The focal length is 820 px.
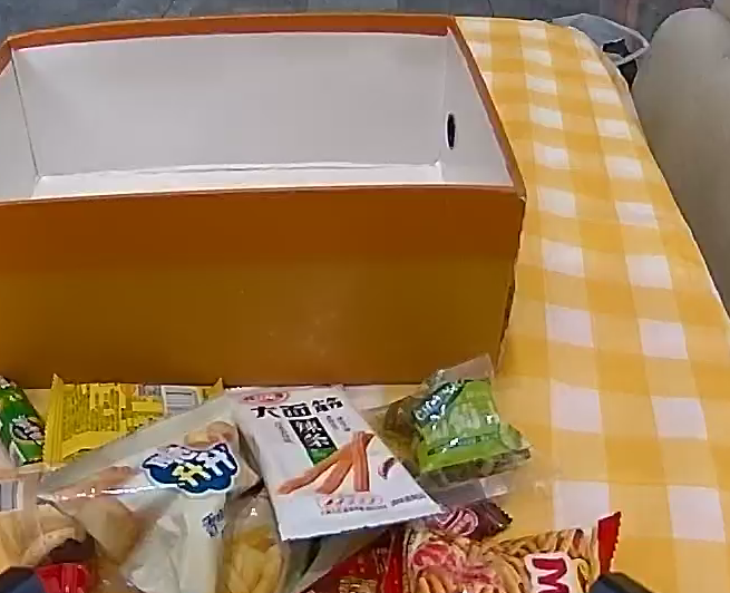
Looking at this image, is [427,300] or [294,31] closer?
[427,300]

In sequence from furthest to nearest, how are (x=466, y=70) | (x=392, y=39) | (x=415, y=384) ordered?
(x=392, y=39), (x=466, y=70), (x=415, y=384)

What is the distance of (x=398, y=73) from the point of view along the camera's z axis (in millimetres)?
534

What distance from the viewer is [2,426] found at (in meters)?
0.366

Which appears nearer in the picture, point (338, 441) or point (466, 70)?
point (338, 441)

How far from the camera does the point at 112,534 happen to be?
292mm

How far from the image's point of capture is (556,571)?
293 millimetres

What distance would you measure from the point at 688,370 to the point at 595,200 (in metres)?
0.164

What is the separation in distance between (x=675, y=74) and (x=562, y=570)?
77.2 cm

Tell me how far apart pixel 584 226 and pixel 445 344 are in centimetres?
18.1

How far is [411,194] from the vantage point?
1.153 ft

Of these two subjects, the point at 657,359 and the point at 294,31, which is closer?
the point at 657,359

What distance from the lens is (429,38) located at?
0.521 metres

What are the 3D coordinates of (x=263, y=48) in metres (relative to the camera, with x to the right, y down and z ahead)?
(-0.063, -0.160, 0.518)

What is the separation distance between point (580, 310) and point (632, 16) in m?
1.838

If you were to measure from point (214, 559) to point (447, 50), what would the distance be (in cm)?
35.9

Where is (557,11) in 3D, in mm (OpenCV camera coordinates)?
(495, -733, 2021)

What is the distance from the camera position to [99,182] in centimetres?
56.1

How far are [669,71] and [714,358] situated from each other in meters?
0.602

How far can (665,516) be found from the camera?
0.357 m

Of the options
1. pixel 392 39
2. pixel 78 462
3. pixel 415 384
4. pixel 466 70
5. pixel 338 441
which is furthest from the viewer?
pixel 392 39

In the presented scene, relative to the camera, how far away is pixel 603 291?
484 millimetres

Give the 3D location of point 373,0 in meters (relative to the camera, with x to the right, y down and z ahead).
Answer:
(0.029, -0.751, 2.031)
